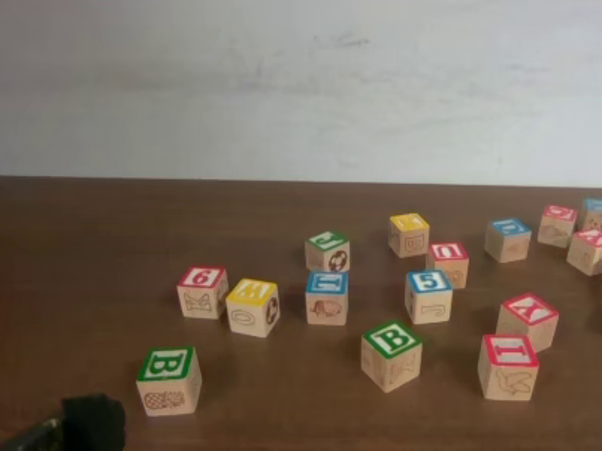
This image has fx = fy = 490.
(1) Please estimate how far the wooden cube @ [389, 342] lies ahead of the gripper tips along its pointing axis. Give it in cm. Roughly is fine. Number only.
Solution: 19
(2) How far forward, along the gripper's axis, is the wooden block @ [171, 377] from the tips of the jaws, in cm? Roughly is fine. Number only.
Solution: 16
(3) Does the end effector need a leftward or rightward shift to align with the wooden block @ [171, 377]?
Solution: left
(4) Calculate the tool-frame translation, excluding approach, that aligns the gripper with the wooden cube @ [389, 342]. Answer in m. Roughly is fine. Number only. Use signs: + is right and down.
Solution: 0.02, 0.13
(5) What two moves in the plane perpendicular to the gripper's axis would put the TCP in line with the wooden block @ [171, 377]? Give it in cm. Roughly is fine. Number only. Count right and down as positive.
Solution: -12, 13
